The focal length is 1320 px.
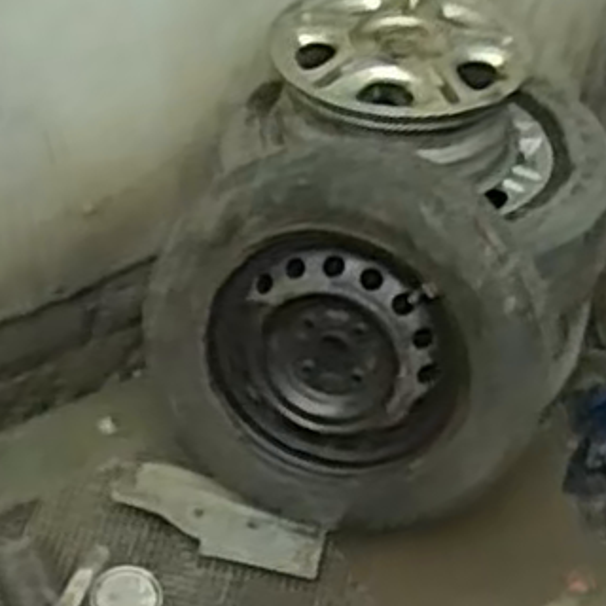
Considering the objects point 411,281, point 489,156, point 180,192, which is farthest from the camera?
point 180,192

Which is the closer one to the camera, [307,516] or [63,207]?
[307,516]

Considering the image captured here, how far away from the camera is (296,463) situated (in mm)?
1880

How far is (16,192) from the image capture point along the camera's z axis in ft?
6.522

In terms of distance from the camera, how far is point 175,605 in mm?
1819

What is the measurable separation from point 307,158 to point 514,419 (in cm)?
43.2

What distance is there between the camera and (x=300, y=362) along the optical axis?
71.79 inches

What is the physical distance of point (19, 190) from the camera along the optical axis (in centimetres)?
199.4

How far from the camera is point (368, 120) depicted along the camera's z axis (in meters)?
1.863

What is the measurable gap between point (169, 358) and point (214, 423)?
115 mm

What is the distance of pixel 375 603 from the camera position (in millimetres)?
1837

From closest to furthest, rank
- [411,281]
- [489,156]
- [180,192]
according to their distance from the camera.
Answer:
[411,281]
[489,156]
[180,192]

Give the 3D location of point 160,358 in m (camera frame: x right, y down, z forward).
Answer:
(-0.206, 0.081, 1.893)

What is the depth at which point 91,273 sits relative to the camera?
86.15 inches

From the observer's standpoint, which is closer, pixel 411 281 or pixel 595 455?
pixel 411 281

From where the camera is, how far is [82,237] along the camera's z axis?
6.982 ft

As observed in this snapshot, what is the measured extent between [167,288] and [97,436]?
0.317 metres

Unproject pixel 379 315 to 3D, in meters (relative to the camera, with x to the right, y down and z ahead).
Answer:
(0.100, 0.017, 1.757)

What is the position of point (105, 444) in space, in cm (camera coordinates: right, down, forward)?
(-30.5, 21.8, 201.6)

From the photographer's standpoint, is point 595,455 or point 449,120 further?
point 595,455

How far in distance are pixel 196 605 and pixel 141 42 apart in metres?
0.831

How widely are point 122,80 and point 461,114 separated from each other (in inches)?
20.19

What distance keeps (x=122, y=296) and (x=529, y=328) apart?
2.794ft
